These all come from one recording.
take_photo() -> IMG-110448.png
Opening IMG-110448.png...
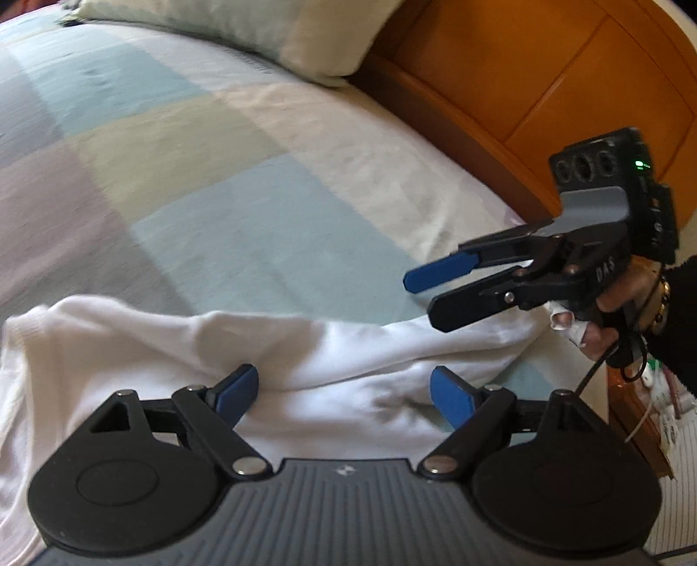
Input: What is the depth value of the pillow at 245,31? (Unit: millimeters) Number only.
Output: 355
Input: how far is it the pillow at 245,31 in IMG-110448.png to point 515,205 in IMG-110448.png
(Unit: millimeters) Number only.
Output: 539
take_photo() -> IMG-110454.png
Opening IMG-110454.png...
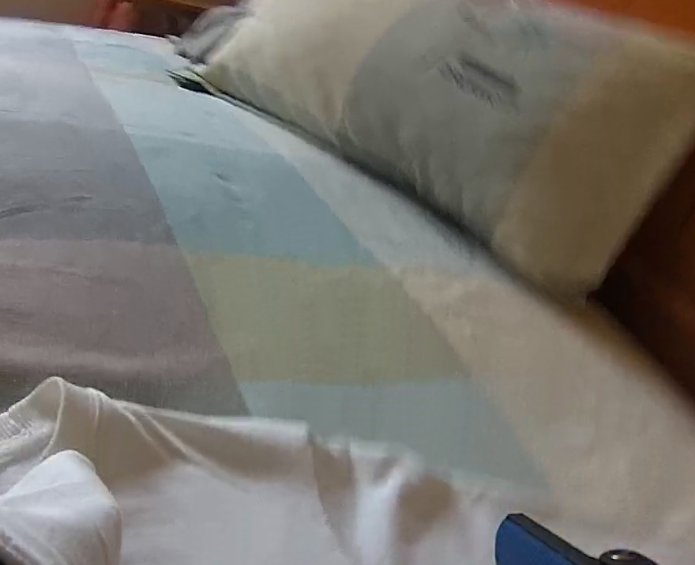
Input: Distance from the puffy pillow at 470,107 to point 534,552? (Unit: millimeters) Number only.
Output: 551
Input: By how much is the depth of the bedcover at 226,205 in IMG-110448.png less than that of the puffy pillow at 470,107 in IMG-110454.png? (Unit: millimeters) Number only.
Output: 388
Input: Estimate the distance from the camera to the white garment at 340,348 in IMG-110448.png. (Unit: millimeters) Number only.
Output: 175
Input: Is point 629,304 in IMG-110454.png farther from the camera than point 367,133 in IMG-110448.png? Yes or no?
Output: yes
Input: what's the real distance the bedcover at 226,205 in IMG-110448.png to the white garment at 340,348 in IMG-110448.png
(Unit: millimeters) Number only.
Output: 130
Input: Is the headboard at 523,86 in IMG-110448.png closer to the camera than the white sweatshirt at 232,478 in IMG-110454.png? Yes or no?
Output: no
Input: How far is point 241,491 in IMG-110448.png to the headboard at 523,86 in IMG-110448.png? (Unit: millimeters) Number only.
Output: 608
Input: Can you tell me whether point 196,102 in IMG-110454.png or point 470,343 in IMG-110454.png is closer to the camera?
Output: point 470,343 in IMG-110454.png
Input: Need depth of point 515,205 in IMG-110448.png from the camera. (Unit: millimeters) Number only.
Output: 509
